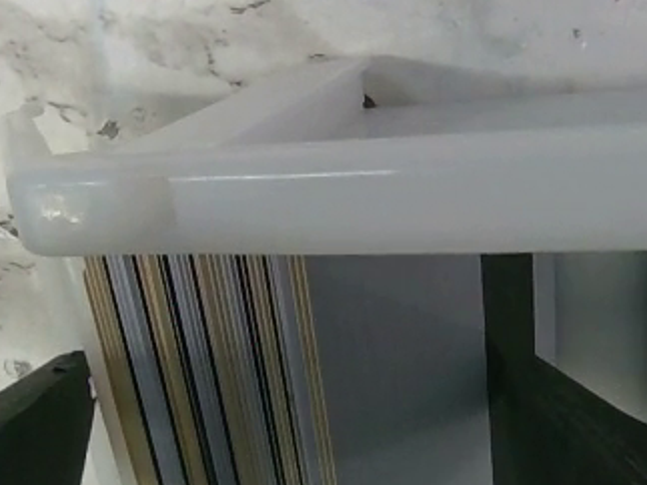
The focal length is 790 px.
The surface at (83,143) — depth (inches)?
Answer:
Its depth is about 6.9 in.
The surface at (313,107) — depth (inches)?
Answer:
Its depth is about 5.0 in.
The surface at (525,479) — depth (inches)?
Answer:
Its depth is about 5.0 in.
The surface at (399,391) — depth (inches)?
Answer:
Its depth is about 4.6 in.
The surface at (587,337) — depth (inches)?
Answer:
Its depth is about 6.0 in.
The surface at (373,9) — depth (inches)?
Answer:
Its depth is about 5.8 in.
